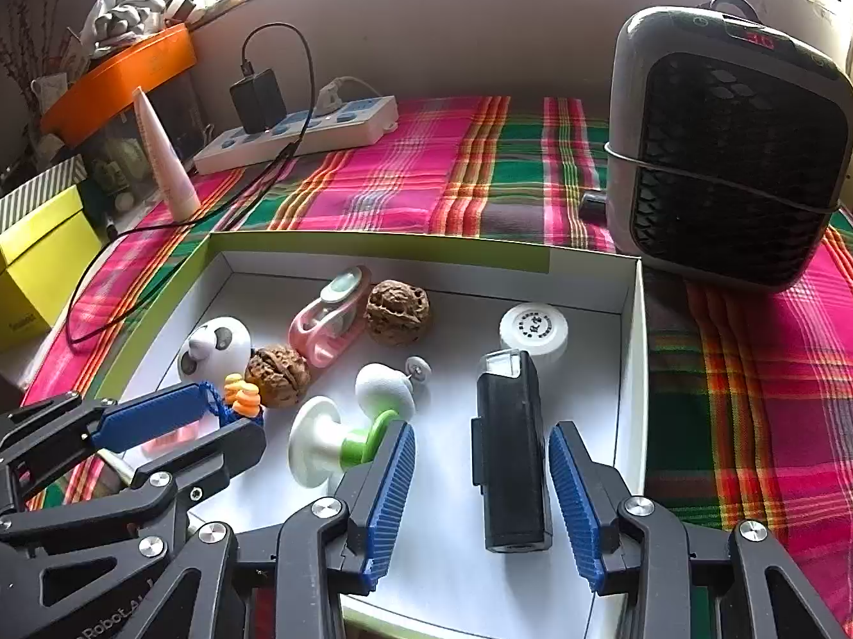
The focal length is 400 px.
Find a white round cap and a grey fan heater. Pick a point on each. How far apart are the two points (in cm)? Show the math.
White round cap: pixel (532, 329), depth ≈ 14.9 cm
Grey fan heater: pixel (731, 159), depth ≈ 12.4 cm
Difference across the image ≈ 10.6 cm
Depth difference = 14.9 - 12.4 = 2.5 cm
Straight-line distance = √(difference across the image² + depth difference²) = √(10.6² + 2.5²) = 10.9 cm
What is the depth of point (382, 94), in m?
0.432
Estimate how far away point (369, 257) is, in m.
0.183
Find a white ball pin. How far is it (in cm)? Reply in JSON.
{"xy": [385, 387], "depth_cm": 13.4}
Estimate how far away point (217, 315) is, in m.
0.200
